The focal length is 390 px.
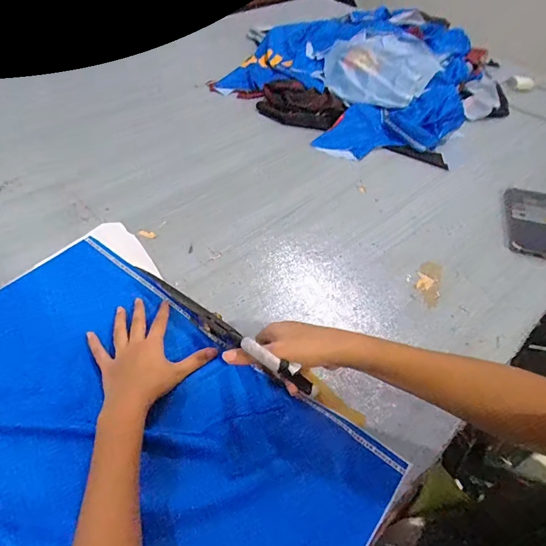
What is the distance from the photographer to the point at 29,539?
1.130ft

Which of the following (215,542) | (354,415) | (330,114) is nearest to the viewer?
(215,542)

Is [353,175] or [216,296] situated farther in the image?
[353,175]

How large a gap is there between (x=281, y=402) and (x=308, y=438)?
0.154 ft

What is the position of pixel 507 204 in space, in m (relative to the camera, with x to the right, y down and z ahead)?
(0.433, -0.125, 0.725)

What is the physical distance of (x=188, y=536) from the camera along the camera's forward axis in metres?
0.358

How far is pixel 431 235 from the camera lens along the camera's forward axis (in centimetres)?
64.9

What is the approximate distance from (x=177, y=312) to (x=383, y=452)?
0.294m

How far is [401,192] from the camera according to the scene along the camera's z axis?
0.729 m

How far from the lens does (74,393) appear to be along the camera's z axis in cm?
43.3

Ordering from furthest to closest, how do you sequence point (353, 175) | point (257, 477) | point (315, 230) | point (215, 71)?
point (215, 71)
point (353, 175)
point (315, 230)
point (257, 477)

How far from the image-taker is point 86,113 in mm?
832

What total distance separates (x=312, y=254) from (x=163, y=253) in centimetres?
22.8

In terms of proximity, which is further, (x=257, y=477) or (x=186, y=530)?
(x=257, y=477)

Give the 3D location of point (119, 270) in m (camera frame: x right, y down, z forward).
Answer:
(-0.219, -0.003, 0.563)

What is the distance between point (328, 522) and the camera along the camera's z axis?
0.379 meters

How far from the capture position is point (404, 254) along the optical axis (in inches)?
24.19

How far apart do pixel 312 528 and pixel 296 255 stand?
1.179ft

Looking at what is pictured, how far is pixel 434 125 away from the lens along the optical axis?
86.6 centimetres

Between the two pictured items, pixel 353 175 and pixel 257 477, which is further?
pixel 353 175

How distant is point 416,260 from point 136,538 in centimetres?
50.2

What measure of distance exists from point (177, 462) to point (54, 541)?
116 mm

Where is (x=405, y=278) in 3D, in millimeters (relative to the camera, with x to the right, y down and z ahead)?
(198, 9, 589)
